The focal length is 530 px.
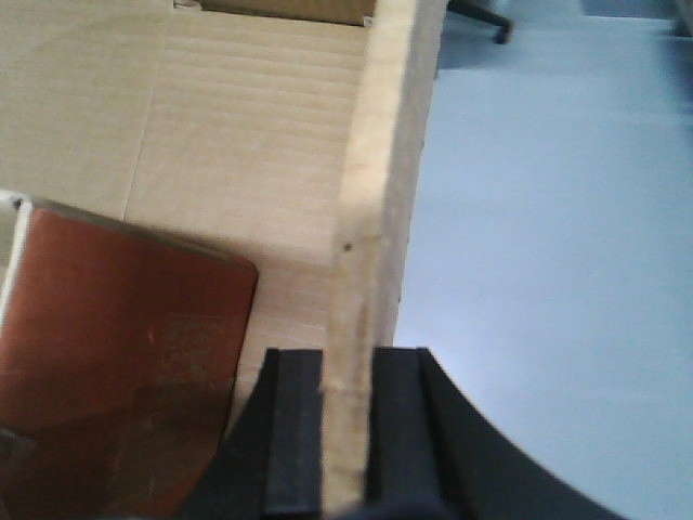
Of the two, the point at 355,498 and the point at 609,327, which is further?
the point at 609,327

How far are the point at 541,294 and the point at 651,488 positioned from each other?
15.82 inches

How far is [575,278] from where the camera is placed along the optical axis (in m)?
1.053

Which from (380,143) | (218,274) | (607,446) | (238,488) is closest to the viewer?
(238,488)

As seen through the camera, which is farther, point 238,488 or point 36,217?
point 36,217

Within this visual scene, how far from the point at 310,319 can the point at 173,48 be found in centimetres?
17.3

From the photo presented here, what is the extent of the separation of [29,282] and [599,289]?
106.7 cm

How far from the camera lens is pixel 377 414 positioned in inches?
3.49

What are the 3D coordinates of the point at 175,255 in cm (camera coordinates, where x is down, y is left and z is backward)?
(0.5, 7.0, -21.9)

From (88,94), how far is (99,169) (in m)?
0.047

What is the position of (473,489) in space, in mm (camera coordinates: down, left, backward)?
(30, -16, -67)

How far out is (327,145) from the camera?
0.285 metres

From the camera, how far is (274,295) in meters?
0.273

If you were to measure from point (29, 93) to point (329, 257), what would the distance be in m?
0.205

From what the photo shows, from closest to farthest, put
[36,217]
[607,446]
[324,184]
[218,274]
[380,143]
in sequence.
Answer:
1. [380,143]
2. [36,217]
3. [218,274]
4. [324,184]
5. [607,446]

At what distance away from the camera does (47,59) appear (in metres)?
0.317

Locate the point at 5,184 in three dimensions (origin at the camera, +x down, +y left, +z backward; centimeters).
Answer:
(-3.1, 18.5, -29.3)

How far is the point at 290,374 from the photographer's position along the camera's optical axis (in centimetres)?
9.9

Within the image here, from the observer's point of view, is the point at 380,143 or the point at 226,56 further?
the point at 226,56

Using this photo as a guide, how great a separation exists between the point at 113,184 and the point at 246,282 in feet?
0.333

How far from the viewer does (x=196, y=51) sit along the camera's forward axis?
304 mm

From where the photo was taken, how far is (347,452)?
3.29 inches

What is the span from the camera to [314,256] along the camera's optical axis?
0.276m
